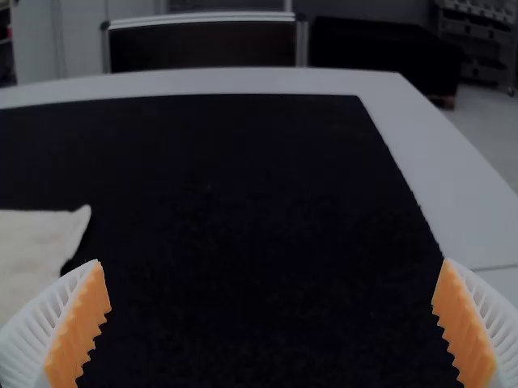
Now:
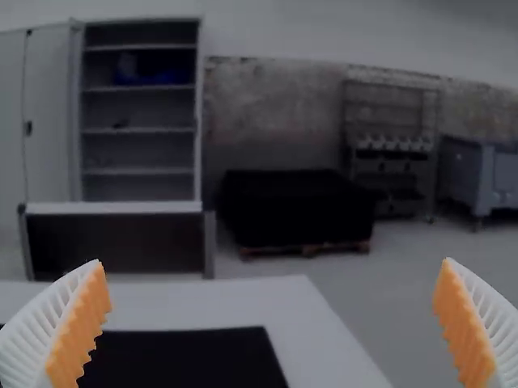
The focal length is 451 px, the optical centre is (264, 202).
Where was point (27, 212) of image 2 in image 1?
[110, 27]
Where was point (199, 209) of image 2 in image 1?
[291, 19]
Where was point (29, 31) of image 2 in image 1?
out of view
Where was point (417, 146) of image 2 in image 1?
[500, 17]
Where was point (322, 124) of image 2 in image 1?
out of view
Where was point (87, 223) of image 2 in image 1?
[174, 32]
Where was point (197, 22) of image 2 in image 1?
out of view
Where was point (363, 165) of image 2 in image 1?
[449, 25]
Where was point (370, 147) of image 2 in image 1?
[456, 8]
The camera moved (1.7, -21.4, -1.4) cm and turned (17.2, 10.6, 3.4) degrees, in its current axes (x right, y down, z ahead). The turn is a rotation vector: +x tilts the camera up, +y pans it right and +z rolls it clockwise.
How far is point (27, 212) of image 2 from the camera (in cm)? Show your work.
Match in image 1: (110, 27)
Lens distortion: too large to triangulate
Depth ≈ 151.2 cm
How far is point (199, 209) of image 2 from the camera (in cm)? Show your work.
Match in image 1: (291, 19)
Lens distortion: too large to triangulate
Depth ≈ 162.7 cm
